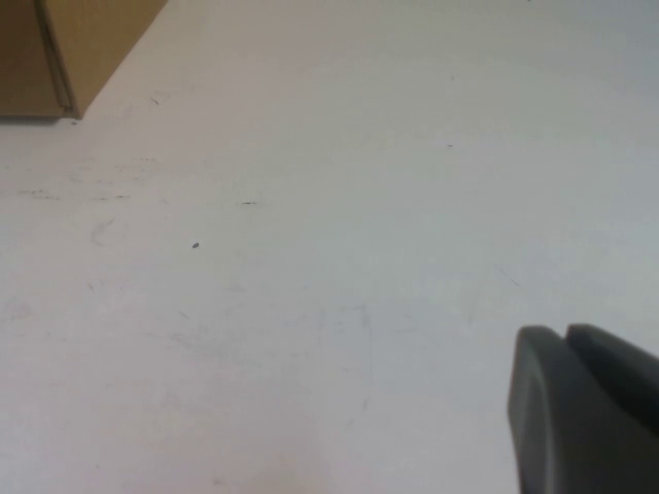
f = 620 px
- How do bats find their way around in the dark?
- Many bats use echolocation, making high-pitched calls and listening for the echoes.
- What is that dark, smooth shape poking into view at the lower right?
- It looks like part of the gripper that the camera is mounted on.
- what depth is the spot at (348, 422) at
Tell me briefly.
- I'd estimate 26 cm.
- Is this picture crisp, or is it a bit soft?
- A bit soft, with muted lighting
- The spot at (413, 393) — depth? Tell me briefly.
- I'd say 27 cm.
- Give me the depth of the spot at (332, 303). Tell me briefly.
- Approximately 31 cm.
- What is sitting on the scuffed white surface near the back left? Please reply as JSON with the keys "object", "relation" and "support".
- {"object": "brown cardboard box", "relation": "on", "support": "scuffed white surface"}
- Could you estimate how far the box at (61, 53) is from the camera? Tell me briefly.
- 43 cm.
